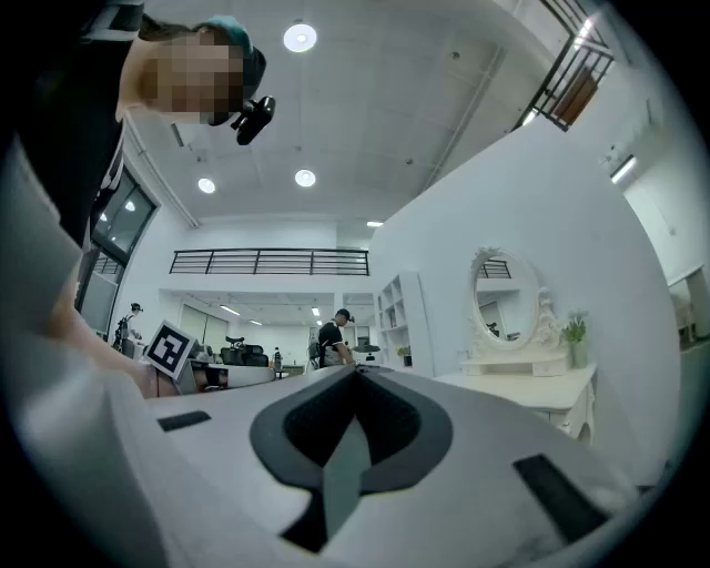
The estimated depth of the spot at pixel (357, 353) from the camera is 2.87 m.
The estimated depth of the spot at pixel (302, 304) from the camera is 4.99 m.
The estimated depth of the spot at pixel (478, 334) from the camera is 1.04 m.
